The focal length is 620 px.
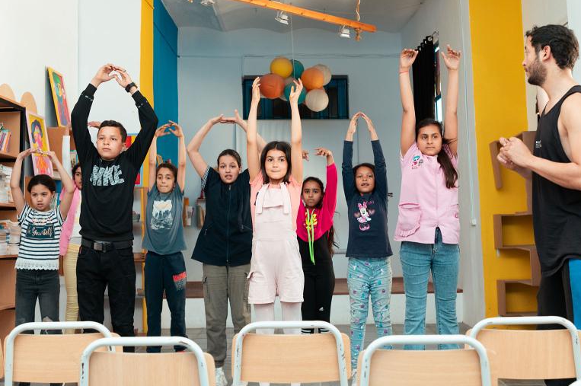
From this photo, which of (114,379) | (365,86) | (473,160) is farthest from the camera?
(365,86)

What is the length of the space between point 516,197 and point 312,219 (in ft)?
7.70

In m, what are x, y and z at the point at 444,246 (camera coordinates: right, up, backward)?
(0.81, -0.28, -3.31)

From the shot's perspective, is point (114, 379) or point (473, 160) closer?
point (114, 379)

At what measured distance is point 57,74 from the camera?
5.51 meters

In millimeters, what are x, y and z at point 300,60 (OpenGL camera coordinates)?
(146, 1978, -9277)

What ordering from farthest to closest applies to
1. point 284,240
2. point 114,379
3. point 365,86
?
point 365,86, point 284,240, point 114,379

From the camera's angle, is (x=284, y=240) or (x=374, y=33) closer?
(x=284, y=240)

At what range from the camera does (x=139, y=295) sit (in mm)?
5660

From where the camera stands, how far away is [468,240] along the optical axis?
609cm

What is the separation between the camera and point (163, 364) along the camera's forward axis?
1586 millimetres

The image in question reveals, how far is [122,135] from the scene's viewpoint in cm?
343

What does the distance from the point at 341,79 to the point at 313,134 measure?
937mm

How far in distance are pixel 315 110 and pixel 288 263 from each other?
4369mm

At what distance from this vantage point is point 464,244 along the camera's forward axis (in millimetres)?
6307

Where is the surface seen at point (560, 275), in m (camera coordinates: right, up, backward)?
(0.93, -0.29, -2.19)

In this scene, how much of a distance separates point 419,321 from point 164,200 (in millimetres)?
1764

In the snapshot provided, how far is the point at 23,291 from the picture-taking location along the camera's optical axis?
3823mm

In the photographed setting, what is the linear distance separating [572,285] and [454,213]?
4.16 ft

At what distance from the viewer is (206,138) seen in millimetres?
9085

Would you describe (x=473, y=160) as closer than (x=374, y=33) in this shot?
Yes

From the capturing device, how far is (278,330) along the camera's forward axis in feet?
14.9

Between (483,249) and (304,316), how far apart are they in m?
2.29
